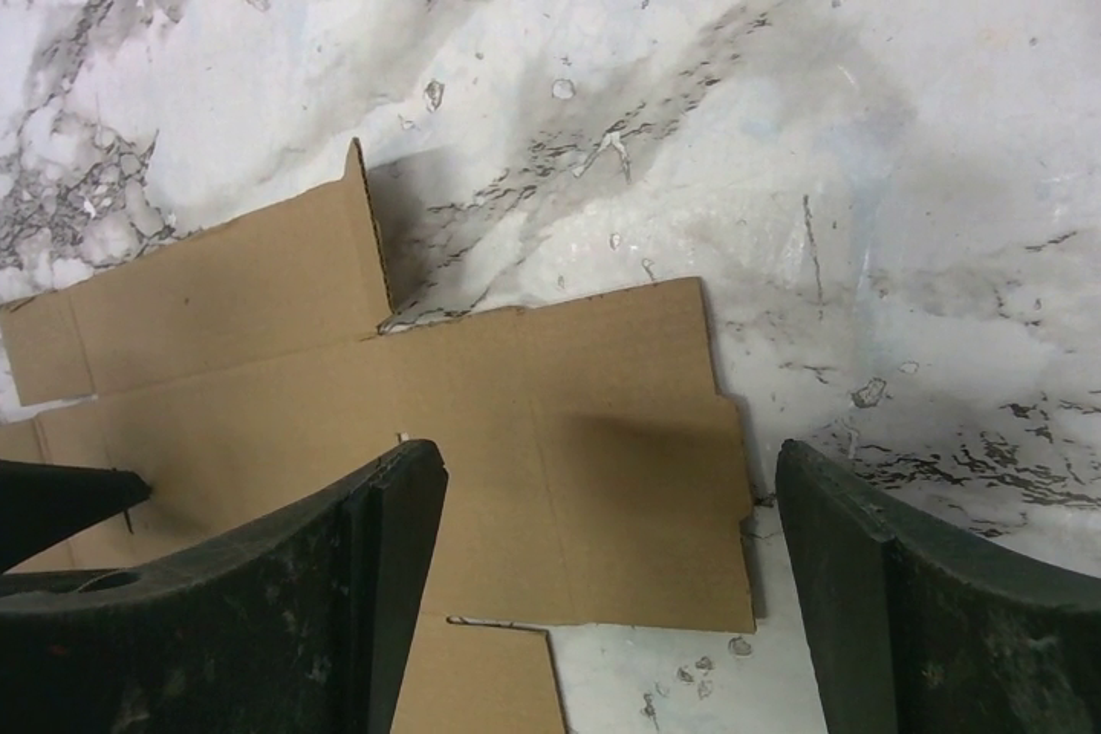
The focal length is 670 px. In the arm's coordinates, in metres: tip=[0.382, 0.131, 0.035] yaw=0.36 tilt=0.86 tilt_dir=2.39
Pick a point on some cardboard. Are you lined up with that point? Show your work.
Cardboard: pixel (251, 386)
Where the gripper would land, going straight down: (649, 435)
Offset right in the picture ≈ -0.157 m
Offset up in the picture ≈ 0.003 m
Picture right, in the arm's axes = (cos(yaw), sin(yaw)) = (cos(0.36), sin(0.36)) = (0.936, 0.352)
Picture up, in the arm's axes = (-sin(yaw), cos(yaw)) = (-0.352, 0.936)
Move = offset right × picture right + offset up × picture up = -0.157 × (0.936, 0.352) + 0.003 × (-0.352, 0.936) = (-0.148, -0.052) m
Target = tip + move = (0.382, 0.131) + (-0.148, -0.052) = (0.234, 0.079) m
Length of the move = √((-0.148)² + (-0.052)²) = 0.157 m
Lined up (within 0.02 m)? 0.157 ≥ 0.02, so no
